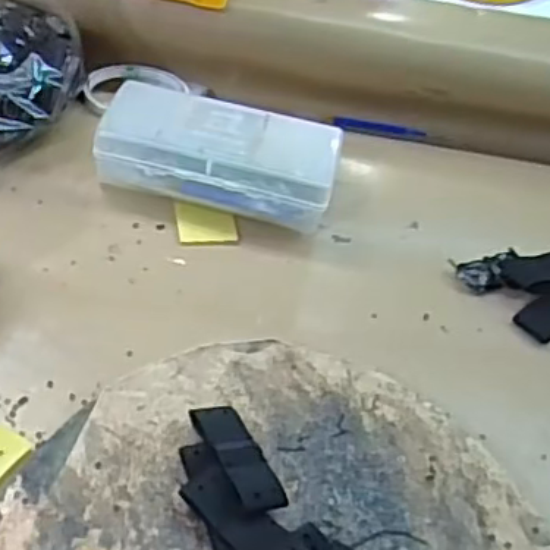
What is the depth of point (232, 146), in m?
0.554
